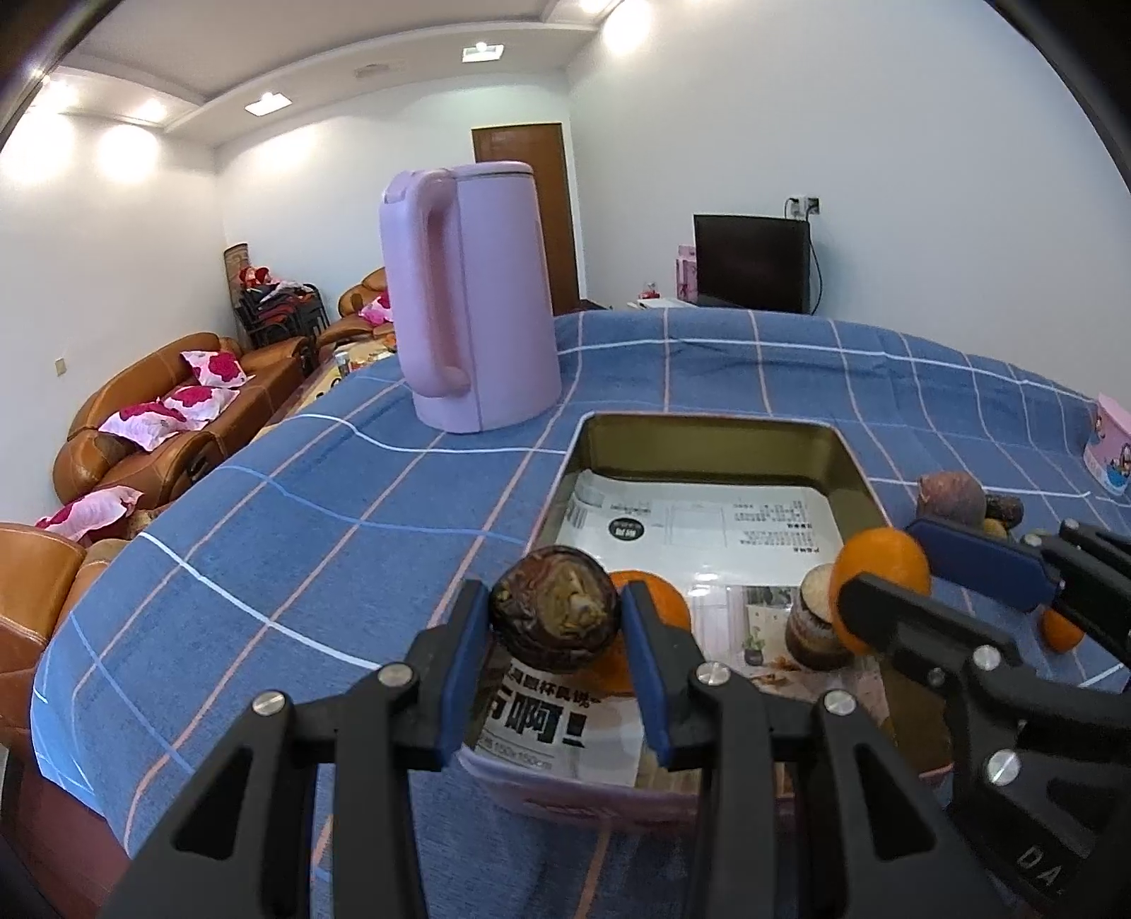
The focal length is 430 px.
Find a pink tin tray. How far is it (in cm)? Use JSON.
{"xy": [707, 435], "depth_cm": 23.5}
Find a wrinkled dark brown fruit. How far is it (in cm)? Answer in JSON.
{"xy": [555, 619], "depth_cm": 10.8}
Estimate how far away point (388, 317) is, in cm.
288.2
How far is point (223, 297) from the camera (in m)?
2.87
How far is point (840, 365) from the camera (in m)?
0.33
